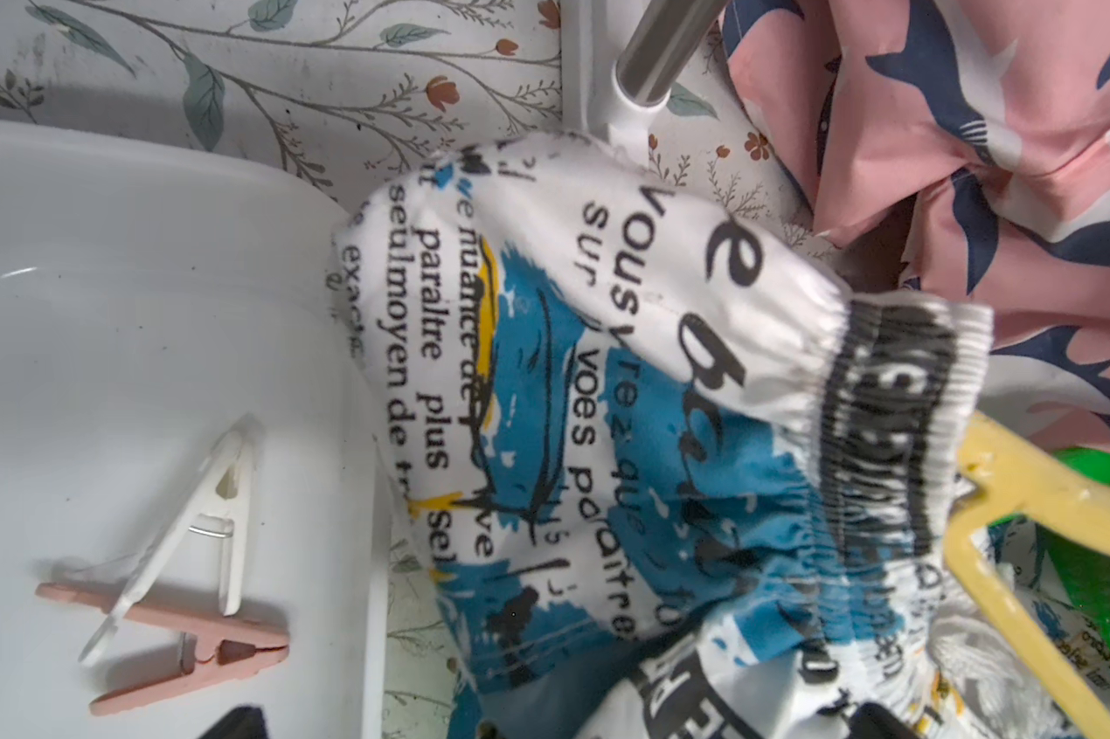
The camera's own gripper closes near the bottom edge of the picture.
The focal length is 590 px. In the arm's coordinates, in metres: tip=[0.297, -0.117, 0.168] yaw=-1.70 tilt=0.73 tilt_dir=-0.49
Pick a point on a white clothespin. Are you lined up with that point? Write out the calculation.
White clothespin: at (219, 499)
Where the gripper would land if lowered straight down: (443, 615)
Offset right in the image: about -0.080 m
Offset up in the image: about 0.041 m
Image right, in the arm's axes = (cos(yaw), sin(yaw)) = (cos(-1.70), sin(-1.70)) = (-0.129, -0.992)
Image up, in the arm's axes = (-sin(yaw), cos(yaw)) = (0.992, -0.129)
Move = offset right * image right + offset up * image up = -0.080 * (-0.129, -0.992) + 0.041 * (0.992, -0.129) = (0.051, 0.074) m
Target = tip + move = (0.297, -0.117) + (0.051, 0.074) = (0.348, -0.043) m
Distance to move = sqrt(0.051^2 + 0.074^2) = 0.090 m
Lined up (within 0.02 m)? 0.090 >= 0.02, so no
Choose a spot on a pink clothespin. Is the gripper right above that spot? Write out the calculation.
Pink clothespin: at (237, 648)
Where the gripper would land if lowered straight down: (443, 615)
Offset right in the image: about -0.072 m
Offset up in the image: about -0.007 m
Image right, in the arm's axes = (cos(yaw), sin(yaw)) = (cos(-1.70), sin(-1.70)) = (-0.129, -0.992)
Image up, in the arm's axes = (-sin(yaw), cos(yaw)) = (0.992, -0.129)
Move = offset right * image right + offset up * image up = -0.072 * (-0.129, -0.992) + (-0.007) * (0.992, -0.129) = (0.002, 0.072) m
Target = tip + move = (0.297, -0.117) + (0.002, 0.072) = (0.299, -0.045) m
Distance to move = sqrt(0.002^2 + 0.072^2) = 0.072 m
Lined up (within 0.02 m)? 0.072 >= 0.02, so no
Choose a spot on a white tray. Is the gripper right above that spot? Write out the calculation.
White tray: at (10, 309)
Where the gripper would land if lowered straight down: (443, 615)
Offset right in the image: about -0.153 m
Offset up in the image: about 0.102 m
Image right, in the arm's axes = (cos(yaw), sin(yaw)) = (cos(-1.70), sin(-1.70)) = (-0.129, -0.992)
Image up, in the arm's axes = (-sin(yaw), cos(yaw)) = (0.992, -0.129)
Move = offset right * image right + offset up * image up = -0.153 * (-0.129, -0.992) + 0.102 * (0.992, -0.129) = (0.121, 0.139) m
Target = tip + move = (0.297, -0.117) + (0.121, 0.139) = (0.418, 0.022) m
Distance to move = sqrt(0.121^2 + 0.139^2) = 0.184 m
Lined up (within 0.02 m)? 0.184 >= 0.02, so no
